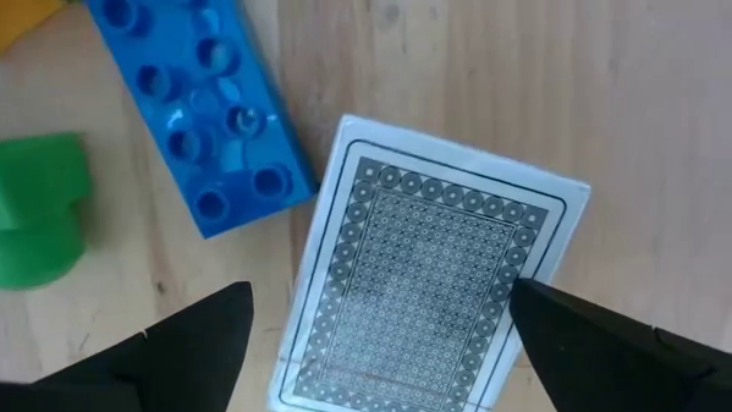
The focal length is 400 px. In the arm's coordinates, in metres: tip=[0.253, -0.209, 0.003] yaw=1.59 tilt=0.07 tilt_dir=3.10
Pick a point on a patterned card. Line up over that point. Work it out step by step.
Patterned card: pixel (445, 220)
Where the gripper would land: (380, 293)
Offset right in the image ≈ 0.014 m
Offset up in the image ≈ 0.023 m
Image right, in the arm's axes = (cos(yaw), sin(yaw)) = (cos(1.59), sin(1.59)) = (-0.019, 1.000)
Image up, in the arm's axes = (-sin(yaw), cos(yaw)) = (-1.000, -0.019)
Move = offset right × image right + offset up × image up = 0.014 × (-0.019, 1.000) + 0.023 × (-1.000, -0.019) = (-0.023, 0.014) m
Target = tip + move = (0.253, -0.209) + (-0.023, 0.014) = (0.230, -0.195) m
Distance to move = √((-0.023)² + 0.014²) = 0.027 m
Already lined up (within 0.02 m)? 0.027 ≥ 0.02, so no
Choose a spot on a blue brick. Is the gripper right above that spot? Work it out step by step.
Blue brick: pixel (179, 42)
Where the gripper would land: (380, 293)
Offset right in the image ≈ -0.053 m
Offset up in the image ≈ 0.066 m
Image right, in the arm's axes = (cos(yaw), sin(yaw)) = (cos(1.59), sin(1.59)) = (-0.019, 1.000)
Image up, in the arm's axes = (-sin(yaw), cos(yaw)) = (-1.000, -0.019)
Move = offset right × image right + offset up × image up = -0.053 × (-0.019, 1.000) + 0.066 × (-1.000, -0.019) = (-0.065, -0.054) m
Target = tip + move = (0.253, -0.209) + (-0.065, -0.054) = (0.188, -0.263) m
Distance to move = √((-0.065)² + (-0.054)²) = 0.085 m
Lined up (within 0.02 m)? 0.085 ≥ 0.02, so no
